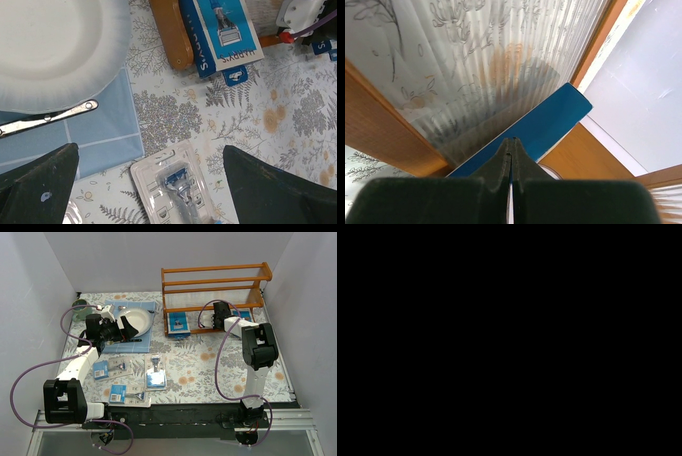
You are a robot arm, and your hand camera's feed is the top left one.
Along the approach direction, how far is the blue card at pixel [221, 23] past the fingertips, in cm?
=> Around 24 centimetres forward.
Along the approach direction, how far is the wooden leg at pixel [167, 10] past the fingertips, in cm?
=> Around 24 centimetres forward.
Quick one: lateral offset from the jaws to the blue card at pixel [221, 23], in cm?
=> 9 centimetres to the right to line up with the blue card at pixel [221, 23].
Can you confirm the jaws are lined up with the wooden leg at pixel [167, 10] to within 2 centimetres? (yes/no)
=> no
